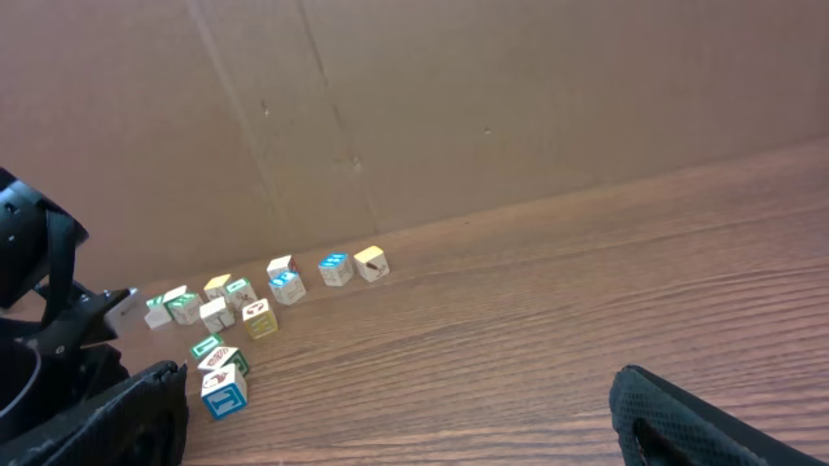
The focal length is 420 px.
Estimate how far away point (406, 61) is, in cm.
54.7
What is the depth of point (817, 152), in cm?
50.8
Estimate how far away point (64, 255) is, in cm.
26.1
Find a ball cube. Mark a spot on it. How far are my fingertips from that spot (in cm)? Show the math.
Where the fingertips would meet: pixel (409, 385), depth: about 9.5 cm
Ball cube: pixel (223, 382), depth: about 37.6 cm
Ahead = object depth - fingertip depth = 37.6 - 9.5 = 28.1 cm
Right of the fingertips: about -16.8 cm
Down from the fingertips: about 10.1 cm
Total distance = sqrt(ahead^2 + right^2 + down^2) = sqrt(28.1^2 + (-16.8)^2 + 10.1^2) = 34.3 cm
